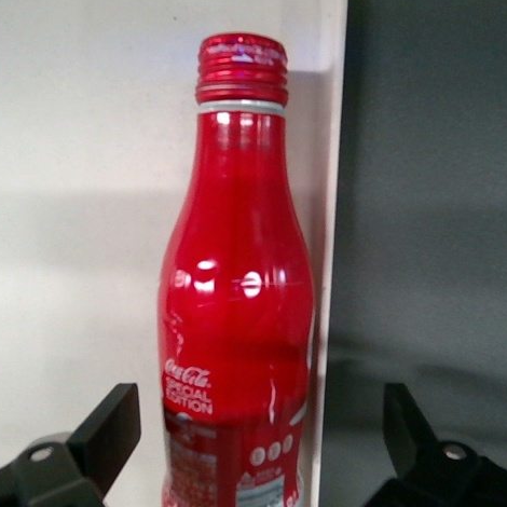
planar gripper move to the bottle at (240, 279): left 0 cm and up 5 cm
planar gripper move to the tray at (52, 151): left 9 cm and up 9 cm
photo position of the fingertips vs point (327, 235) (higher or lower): lower
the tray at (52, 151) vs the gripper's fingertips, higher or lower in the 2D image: higher
